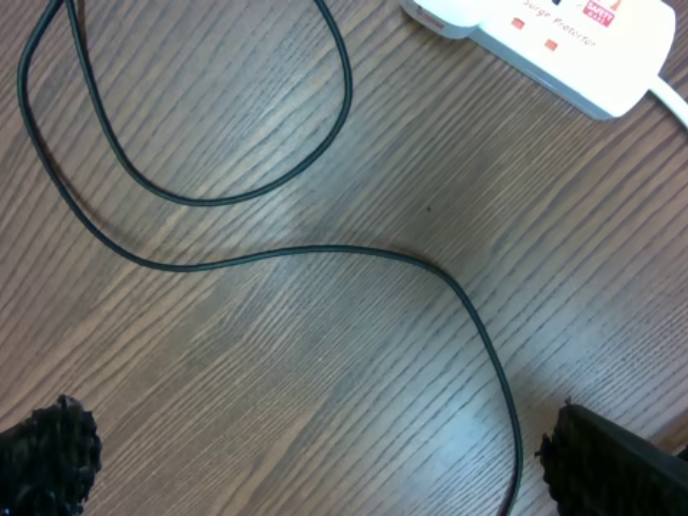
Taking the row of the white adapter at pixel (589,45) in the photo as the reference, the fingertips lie below it.
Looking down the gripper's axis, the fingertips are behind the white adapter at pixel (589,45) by 212 mm.
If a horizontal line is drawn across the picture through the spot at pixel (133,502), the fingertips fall above it.
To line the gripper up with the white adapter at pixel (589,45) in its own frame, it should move 144 mm right and 72 mm up.
